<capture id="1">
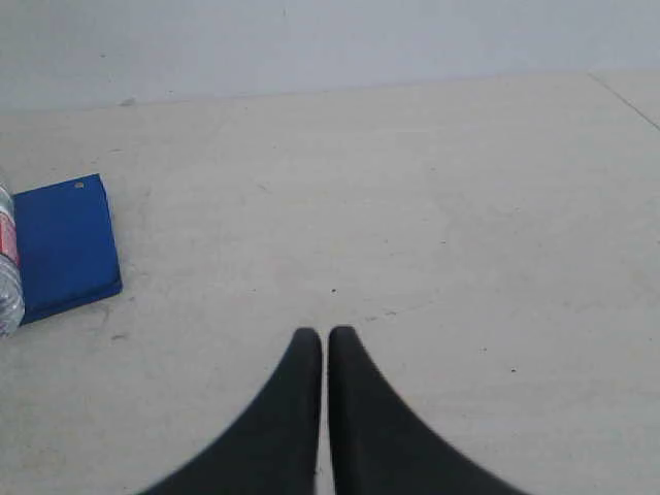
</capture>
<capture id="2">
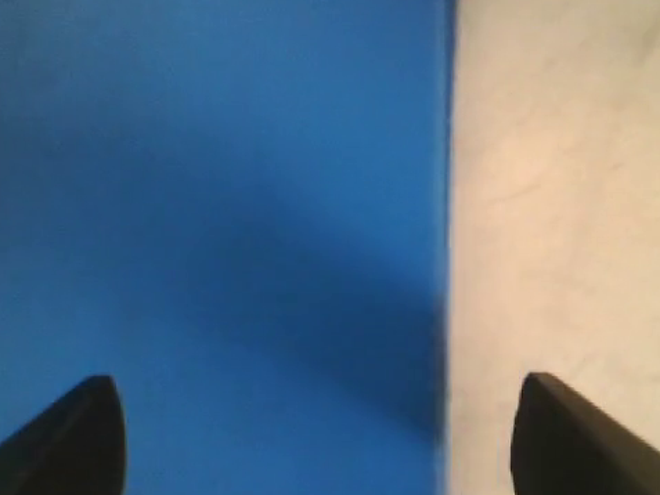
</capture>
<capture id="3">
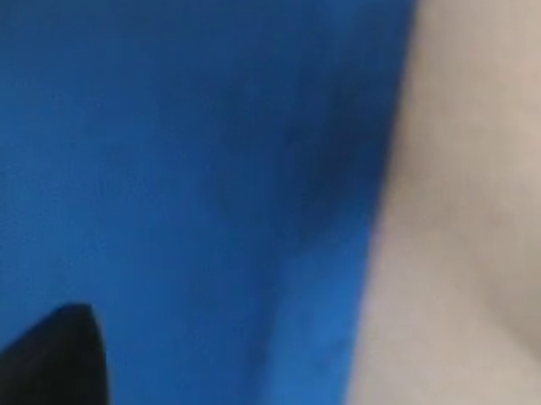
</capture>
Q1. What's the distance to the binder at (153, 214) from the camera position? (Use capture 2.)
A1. 17.5 centimeters

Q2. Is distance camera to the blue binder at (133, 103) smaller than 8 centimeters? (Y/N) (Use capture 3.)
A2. N

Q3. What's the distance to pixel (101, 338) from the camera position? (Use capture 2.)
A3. 18.0 centimeters

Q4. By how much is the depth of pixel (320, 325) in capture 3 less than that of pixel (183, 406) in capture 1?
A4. 15.1 centimeters

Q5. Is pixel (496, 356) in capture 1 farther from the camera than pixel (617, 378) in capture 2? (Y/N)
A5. Y

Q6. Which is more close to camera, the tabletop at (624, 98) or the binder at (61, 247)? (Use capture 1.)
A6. the binder

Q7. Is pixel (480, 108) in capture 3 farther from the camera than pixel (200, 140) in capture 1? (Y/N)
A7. N

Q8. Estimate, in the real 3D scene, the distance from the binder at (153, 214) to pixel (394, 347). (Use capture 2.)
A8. 7.2 centimeters

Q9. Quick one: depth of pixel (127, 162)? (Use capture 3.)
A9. 18.1 centimeters

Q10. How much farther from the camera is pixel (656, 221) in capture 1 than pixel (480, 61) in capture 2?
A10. 25.9 centimeters

